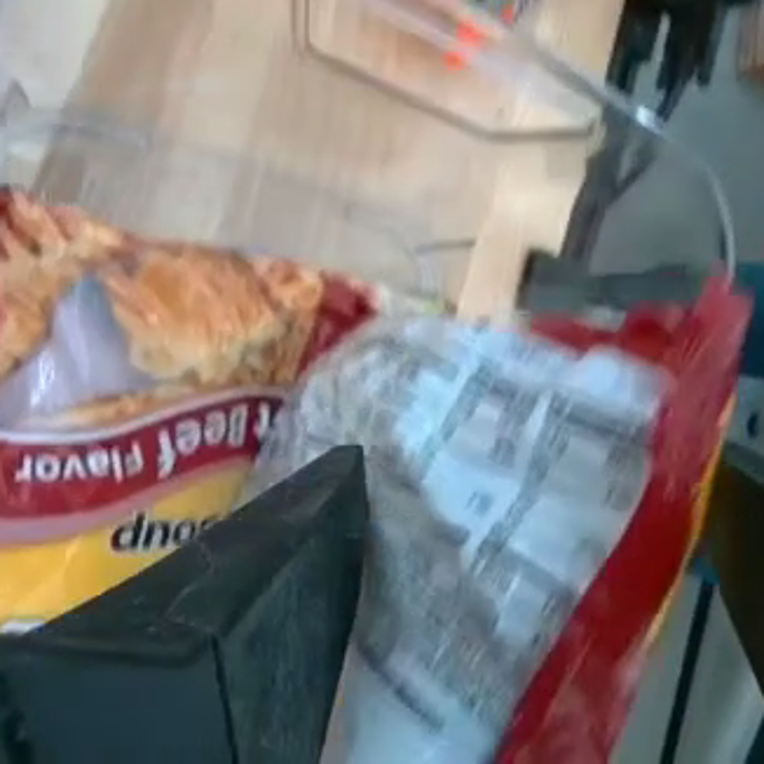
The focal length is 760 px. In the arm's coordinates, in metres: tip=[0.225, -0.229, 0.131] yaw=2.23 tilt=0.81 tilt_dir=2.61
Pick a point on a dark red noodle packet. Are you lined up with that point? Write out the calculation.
Dark red noodle packet: pixel (505, 448)
Where the gripper would land if lowered straight down: (246, 415)
Error right in the image ≈ -0.011 m, after correcting for the viewing angle (in raw pixels, the point is right of the landing spot)
Error up in the image ≈ 0.007 m, after correcting for the viewing angle (in raw pixels, the point is below the landing spot)
Image right, in the arm's axes = (cos(yaw), sin(yaw)) = (cos(2.23), sin(2.23)) = (-0.612, 0.790)
Image up, in the arm's axes = (-sin(yaw), cos(yaw)) = (-0.790, -0.612)
Move = error right × image right + error up × image up = -0.011 × (-0.612, 0.790) + 0.007 × (-0.790, -0.612) = (0.001, -0.013) m
Target = tip + move = (0.225, -0.229) + (0.001, -0.013) = (0.226, -0.242) m
Length of the move = √(0.001² + (-0.013)²) = 0.013 m
Lined up (within 0.02 m)? 0.013 < 0.02, so yes
